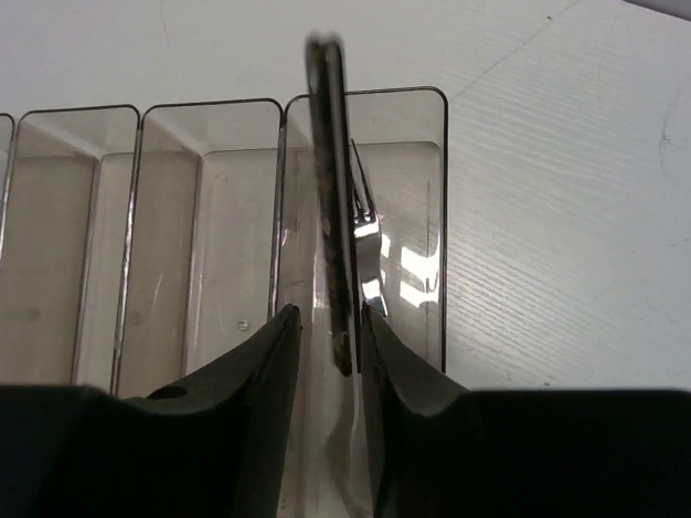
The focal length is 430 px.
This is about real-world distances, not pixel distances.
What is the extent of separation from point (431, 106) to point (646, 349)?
0.175m

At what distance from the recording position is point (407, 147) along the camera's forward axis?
10.02 inches

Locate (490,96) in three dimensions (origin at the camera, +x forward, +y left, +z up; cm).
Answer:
(25.3, -8.5, 9.5)

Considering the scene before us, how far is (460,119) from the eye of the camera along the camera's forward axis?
0.833ft

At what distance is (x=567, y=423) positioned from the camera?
32mm

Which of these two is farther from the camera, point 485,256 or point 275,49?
point 275,49

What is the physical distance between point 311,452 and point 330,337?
0.066 meters

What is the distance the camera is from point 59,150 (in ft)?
0.924

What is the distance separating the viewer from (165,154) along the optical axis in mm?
257

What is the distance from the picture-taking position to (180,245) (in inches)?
10.91

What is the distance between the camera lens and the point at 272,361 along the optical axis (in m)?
0.095

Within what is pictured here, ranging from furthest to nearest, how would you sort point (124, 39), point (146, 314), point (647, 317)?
point (124, 39), point (146, 314), point (647, 317)

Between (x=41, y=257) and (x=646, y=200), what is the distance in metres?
0.379

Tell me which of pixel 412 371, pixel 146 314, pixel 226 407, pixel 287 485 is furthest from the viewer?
pixel 146 314

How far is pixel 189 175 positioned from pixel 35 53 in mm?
170

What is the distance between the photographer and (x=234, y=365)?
91 millimetres

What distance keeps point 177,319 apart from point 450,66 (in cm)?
22.9

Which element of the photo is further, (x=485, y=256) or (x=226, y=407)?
(x=485, y=256)

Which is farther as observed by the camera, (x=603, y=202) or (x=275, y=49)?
(x=275, y=49)

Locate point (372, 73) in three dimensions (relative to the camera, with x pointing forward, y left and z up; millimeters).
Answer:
(269, -17, 115)

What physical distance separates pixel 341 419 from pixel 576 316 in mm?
138

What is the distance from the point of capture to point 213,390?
0.076m

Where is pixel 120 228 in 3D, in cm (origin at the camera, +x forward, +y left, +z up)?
(28.8, 15.0, 2.1)
